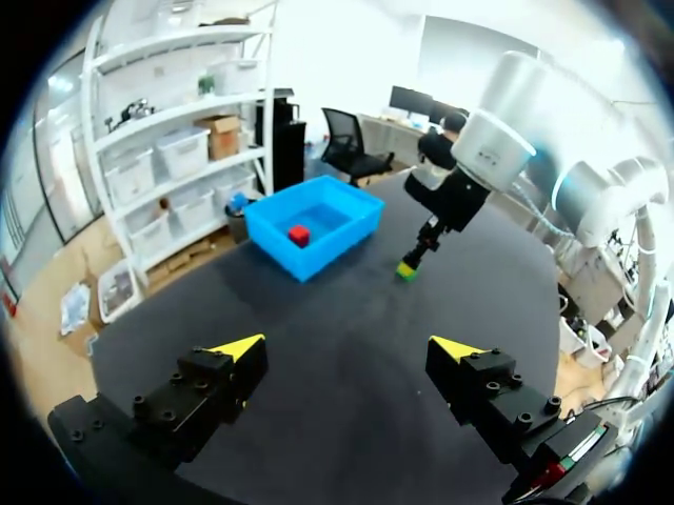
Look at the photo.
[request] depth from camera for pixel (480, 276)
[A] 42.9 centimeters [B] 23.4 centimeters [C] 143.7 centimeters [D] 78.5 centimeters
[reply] A
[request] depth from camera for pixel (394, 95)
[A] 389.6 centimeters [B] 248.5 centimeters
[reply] B
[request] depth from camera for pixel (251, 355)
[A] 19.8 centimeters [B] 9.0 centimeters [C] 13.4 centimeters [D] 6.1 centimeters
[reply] B
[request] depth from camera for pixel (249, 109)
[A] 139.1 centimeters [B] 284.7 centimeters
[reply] A
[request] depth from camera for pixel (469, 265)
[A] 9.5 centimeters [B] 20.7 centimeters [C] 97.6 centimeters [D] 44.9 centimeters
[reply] D
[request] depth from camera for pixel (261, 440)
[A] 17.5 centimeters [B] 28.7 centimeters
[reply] A
